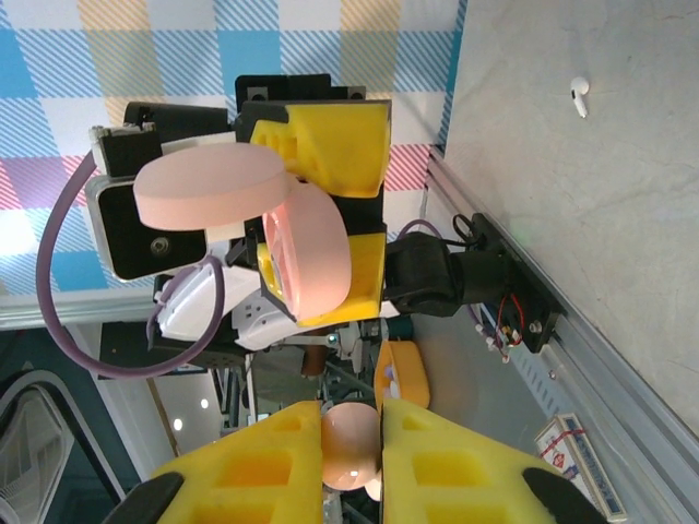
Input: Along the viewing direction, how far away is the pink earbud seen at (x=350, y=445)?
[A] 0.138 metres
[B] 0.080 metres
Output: [B]
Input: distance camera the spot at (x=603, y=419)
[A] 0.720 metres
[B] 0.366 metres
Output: [B]
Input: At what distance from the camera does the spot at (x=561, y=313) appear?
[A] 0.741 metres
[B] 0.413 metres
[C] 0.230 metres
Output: [B]
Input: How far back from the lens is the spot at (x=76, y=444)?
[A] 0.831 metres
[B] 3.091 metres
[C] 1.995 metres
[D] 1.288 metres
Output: [B]
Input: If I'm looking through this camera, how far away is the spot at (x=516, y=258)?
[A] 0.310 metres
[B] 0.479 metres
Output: [B]
